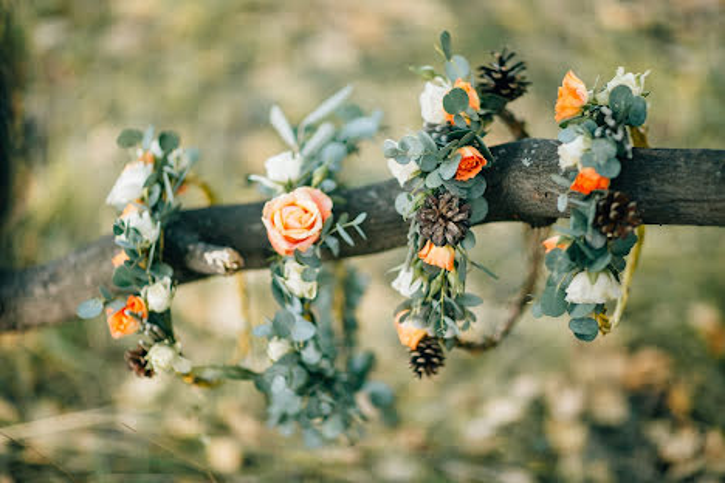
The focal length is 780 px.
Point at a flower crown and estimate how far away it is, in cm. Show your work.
Position in the image: (595, 203)
Edge pixels: (583, 339), (620, 67)
Size in the image = √((620 - 583)² + (339 - 67)²) = 275 px
Physical size ≈ 18.0 cm
Distance = focal length · physical size / size in the image = 780 · 18.0 / 275 = 51.1 cm
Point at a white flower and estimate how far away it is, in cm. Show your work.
Position in the image: (594, 290)
Edge pixels: (567, 291), (620, 287)
Size in the image = √((620 - 567)² + (291 - 287)²) = 53 px
Physical size ≈ 3.5 cm
Distance = focal length · physical size / size in the image = 780 · 3.5 / 53 = 51.5 cm
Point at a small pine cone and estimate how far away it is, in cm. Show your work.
Position in the image: (443, 219)
Edge pixels: (422, 236), (465, 203)
Size in the image = √((465 - 422)² + (236 - 203)²) = 54 px
Physical size ≈ 3.7 cm
Distance = focal length · physical size / size in the image = 780 · 3.7 / 54 = 53.4 cm
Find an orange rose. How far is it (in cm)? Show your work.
Position in the image: (296, 219)
Edge pixels: (271, 243), (322, 192)
Size in the image = √((322 - 271)² + (243 - 192)²) = 72 px
Physical size ≈ 5.2 cm
Distance = focal length · physical size / size in the image = 780 · 5.2 / 72 = 56.3 cm
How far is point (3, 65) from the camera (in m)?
0.813
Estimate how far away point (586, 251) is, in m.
0.498
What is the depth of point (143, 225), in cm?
59.3
